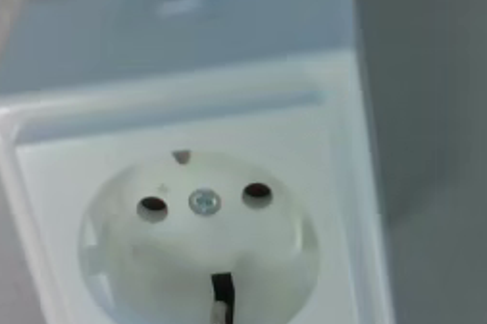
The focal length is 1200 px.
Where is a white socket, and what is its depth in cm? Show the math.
Position in the image: (178, 120)
Endpoints: (11, 200), (372, 154)
Size in the image = sqrt((372 - 11)**2 + (200 - 154)**2) = 364 px
Real size ~ 5.8 cm
Distance from the camera = focal length * real size / size in the image = 1200 * 5.8 / 364 = 19.1 cm
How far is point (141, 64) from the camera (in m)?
0.191
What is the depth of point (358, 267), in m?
0.196
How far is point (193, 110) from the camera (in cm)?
18.6
